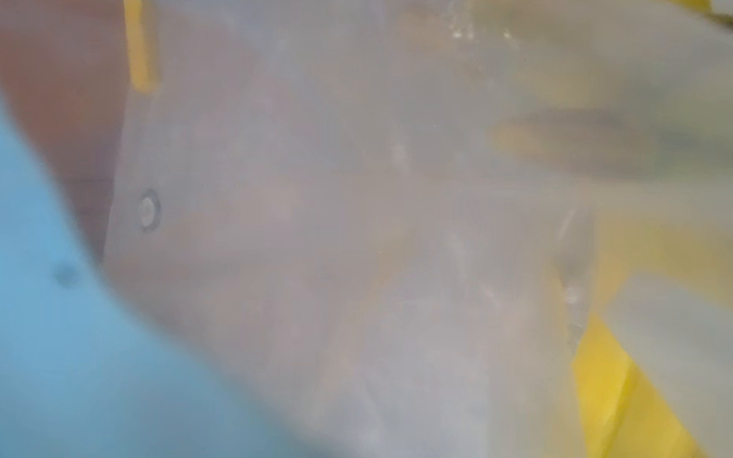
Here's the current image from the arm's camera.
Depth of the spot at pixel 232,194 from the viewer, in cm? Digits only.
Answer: 41.5
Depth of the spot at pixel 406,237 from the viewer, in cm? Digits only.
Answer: 31.7
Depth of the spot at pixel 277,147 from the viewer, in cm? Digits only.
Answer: 38.1
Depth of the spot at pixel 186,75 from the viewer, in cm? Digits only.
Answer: 44.5
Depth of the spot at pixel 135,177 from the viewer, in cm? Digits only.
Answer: 50.6
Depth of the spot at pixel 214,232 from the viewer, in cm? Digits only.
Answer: 43.1
